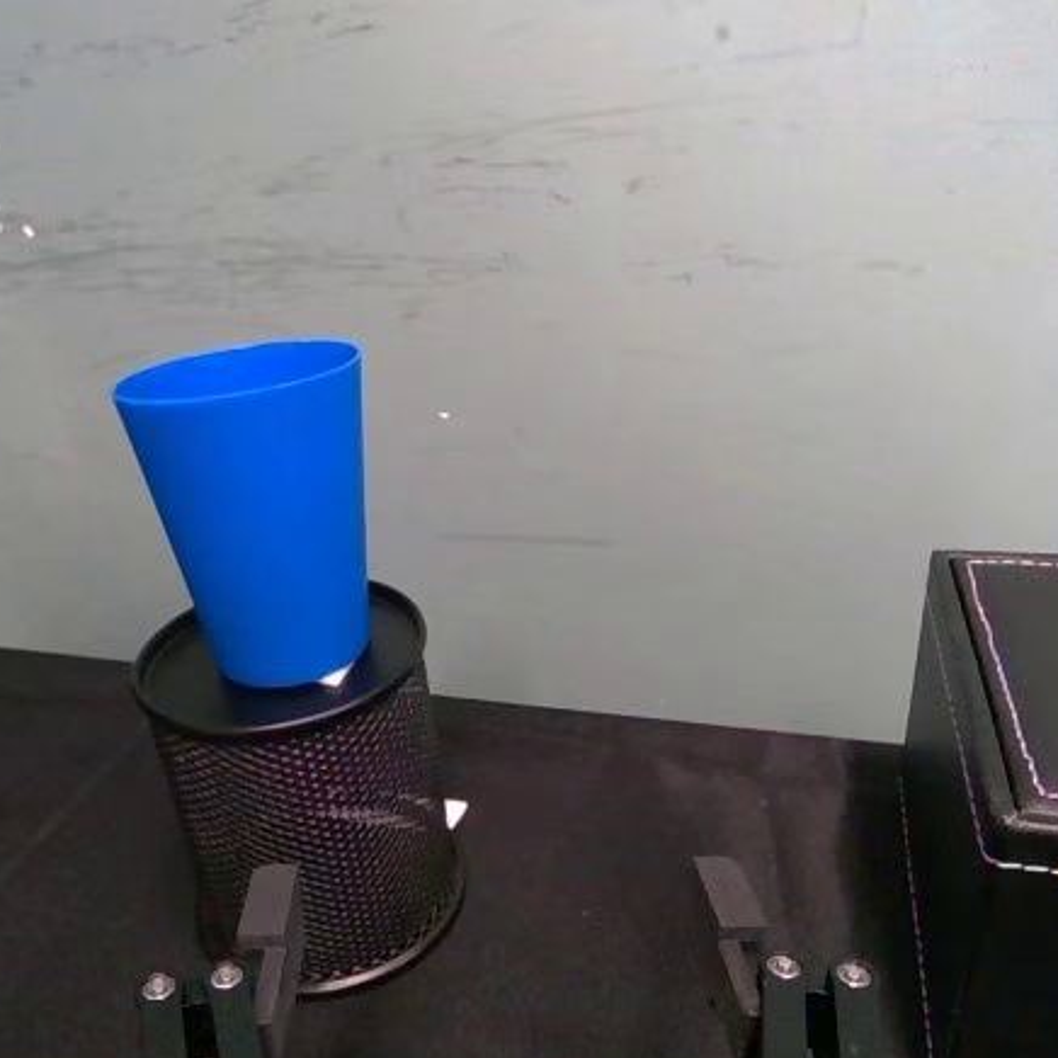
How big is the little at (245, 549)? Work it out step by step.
Real size ~ 9.6 cm
Opposite edges: (237, 347), (252, 689)
Apparent size = sqrt((252 - 237)**2 + (689 - 347)**2) = 342 px
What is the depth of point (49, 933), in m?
0.316
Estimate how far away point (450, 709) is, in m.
0.407
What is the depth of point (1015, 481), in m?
0.541
